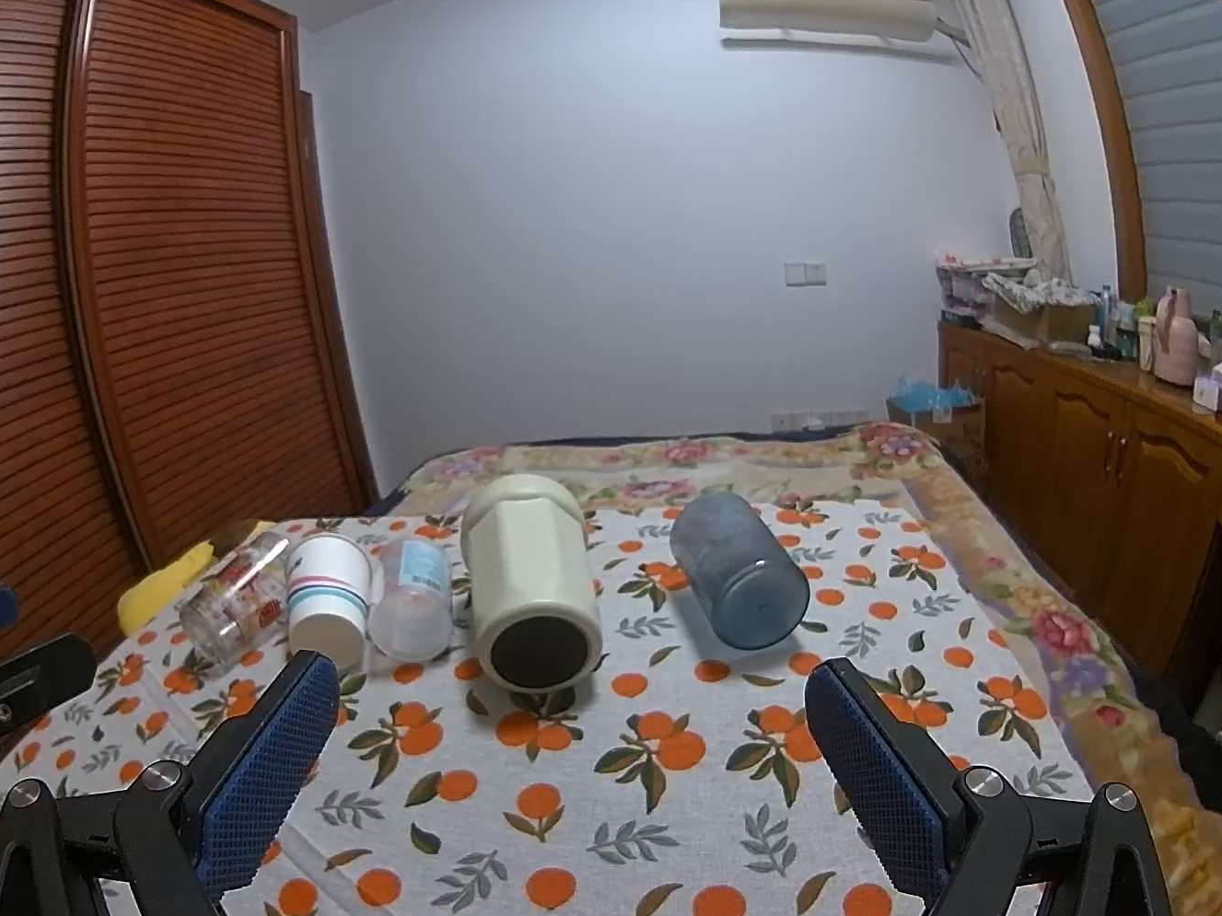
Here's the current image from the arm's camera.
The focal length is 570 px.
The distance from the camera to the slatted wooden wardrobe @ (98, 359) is 673 millimetres.
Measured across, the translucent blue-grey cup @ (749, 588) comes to 60 millimetres.
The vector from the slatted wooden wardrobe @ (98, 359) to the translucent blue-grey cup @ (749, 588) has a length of 995 millimetres.
